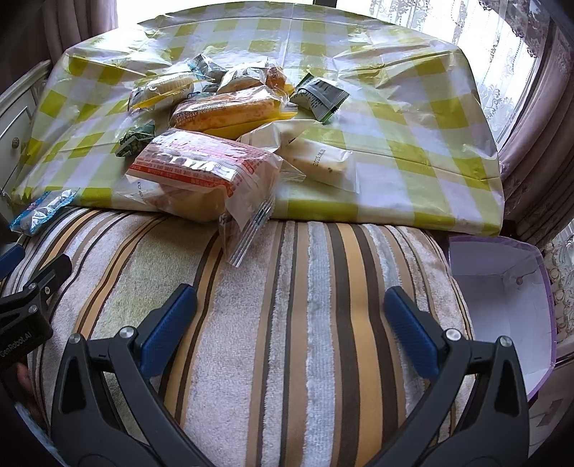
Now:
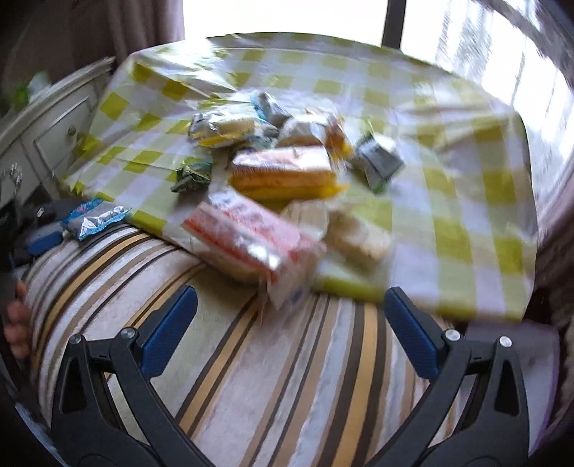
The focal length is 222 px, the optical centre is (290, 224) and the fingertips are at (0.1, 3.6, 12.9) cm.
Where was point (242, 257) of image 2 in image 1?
[192, 178]
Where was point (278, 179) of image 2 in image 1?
[222, 117]
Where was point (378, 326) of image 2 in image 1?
[357, 238]
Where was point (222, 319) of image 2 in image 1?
[186, 267]
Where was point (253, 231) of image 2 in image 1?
[201, 152]
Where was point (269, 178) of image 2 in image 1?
[212, 118]
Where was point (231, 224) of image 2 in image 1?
[178, 151]
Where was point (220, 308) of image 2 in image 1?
[181, 256]
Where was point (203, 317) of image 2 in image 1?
[165, 269]
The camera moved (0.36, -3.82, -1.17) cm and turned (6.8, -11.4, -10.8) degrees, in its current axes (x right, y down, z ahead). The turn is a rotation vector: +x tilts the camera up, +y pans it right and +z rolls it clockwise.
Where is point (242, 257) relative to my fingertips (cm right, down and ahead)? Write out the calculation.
In image 1: (192, 178)
Lens distortion: small
Corrected for the turn = (192, 178) rotated by (-6.8, 11.4, 10.8) degrees = (249, 195)
Disparity in y = 195 - 257 = -62 px
Pixels from centre = 195 - 224 = -29 px
Depth = (focal length * move down - pixels from centre * move ahead) / disparity = (222 * (-3.82) - (-29) * (-1.17)) / (-62) = (-848.04 - 33.93) / (-62) = -881.97 / (-62) = 14.2 cm
Right of the camera = (x - centre x) * depth / focal length = (242 - 290) * 14.2 / 222 = -3.1 cm
Down from the camera = (y - centre y) * depth / focal length = (257 - 224) * 14.2 / 222 = 2.1 cm
From the fingertips = (right, down, depth) - fingertips = (-3.1, 2.1, 14.2) - (0.1, 3.6, 12.9) = (-3.2, -1.5, 1.3) cm
Between the fingers? no
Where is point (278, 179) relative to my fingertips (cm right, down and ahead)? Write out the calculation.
In image 1: (222, 117)
Lens distortion: too large to triangulate
Depth by eye ~ 20.9 cm
Right of the camera = (x - centre x) * depth / focal length = (278 - 290) * 20.9 / 222 = -1.1 cm
Down from the camera = (y - centre y) * depth / focal length = (179 - 224) * 20.9 / 222 = -4.2 cm
From the fingertips = (right, down, depth) - fingertips = (-1.1, -4.2, 20.9) - (0.1, 3.6, 12.9) = (-1.2, -7.8, 8.0) cm
Between the fingers? no
